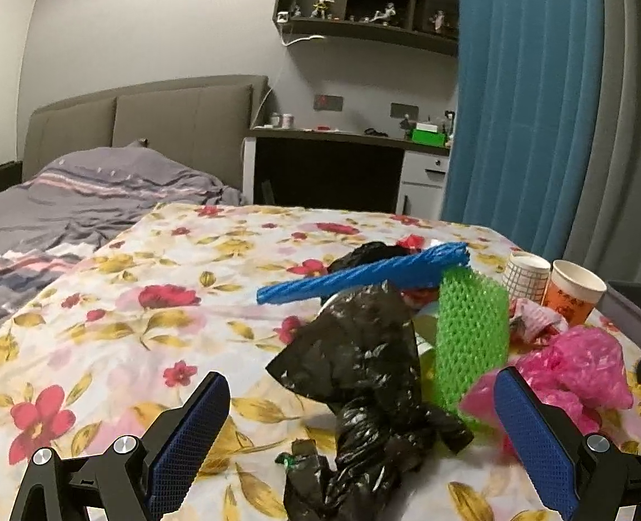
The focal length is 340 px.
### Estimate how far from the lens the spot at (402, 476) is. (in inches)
Somewhere near 6.7 in.

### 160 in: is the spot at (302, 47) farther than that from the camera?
no

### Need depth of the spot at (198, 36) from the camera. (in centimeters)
The depth is 164.4 cm.

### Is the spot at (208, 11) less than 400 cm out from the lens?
yes

